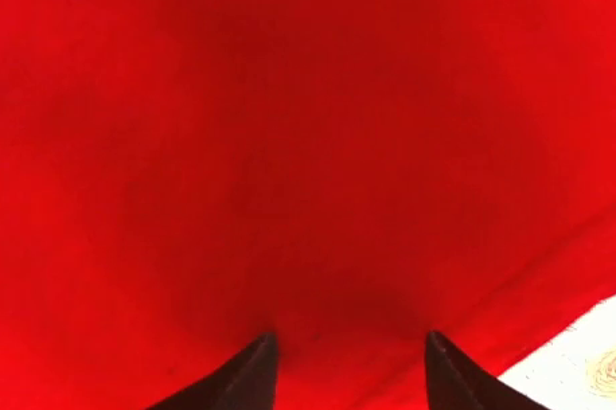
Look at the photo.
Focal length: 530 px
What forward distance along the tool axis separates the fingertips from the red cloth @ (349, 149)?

0.6 in or so.

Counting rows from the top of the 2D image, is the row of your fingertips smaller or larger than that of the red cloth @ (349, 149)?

The row number is larger for the fingertips.

